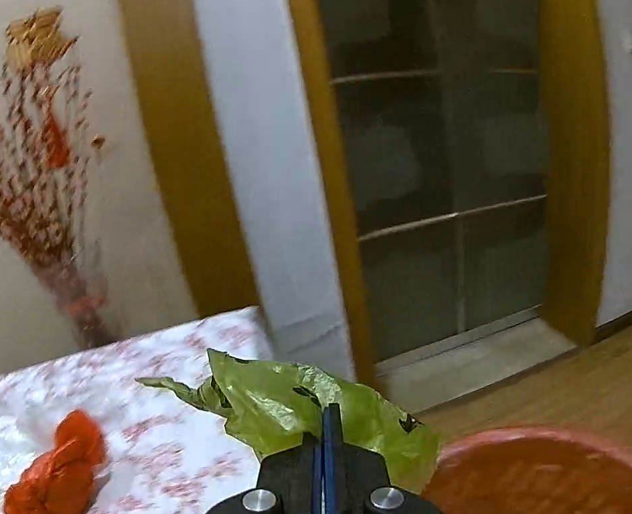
* **far object the surface at 539,198 vs the surface at 448,417:** surface at 539,198
* **distance from the surface at 420,461 to the surface at 539,198 (feet):** 5
* **camera range to the surface at 503,227 (feet):** 5
* **the surface at 543,238 z-depth (feet):** 5
